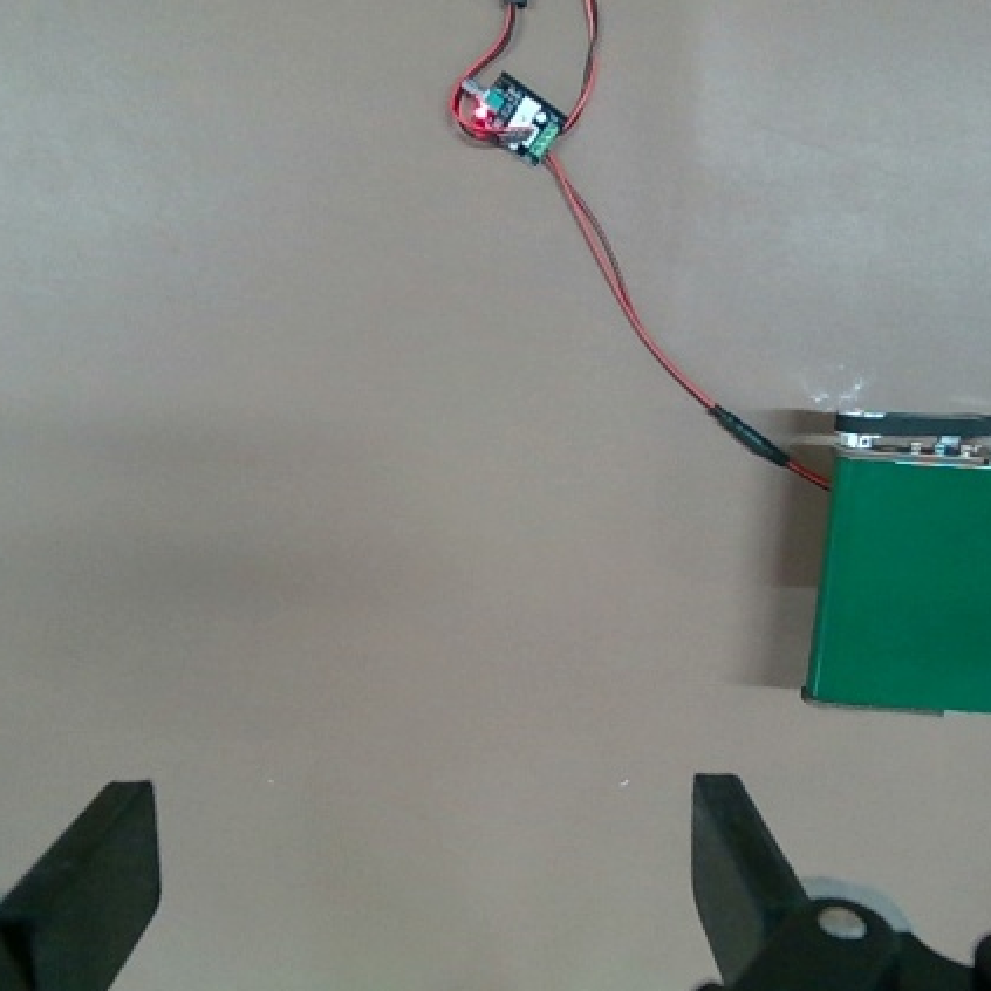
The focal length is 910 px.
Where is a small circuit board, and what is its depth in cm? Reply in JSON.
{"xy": [530, 122], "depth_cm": 54.7}
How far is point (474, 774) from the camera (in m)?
0.638
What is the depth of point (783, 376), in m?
0.579
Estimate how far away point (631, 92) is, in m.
0.552
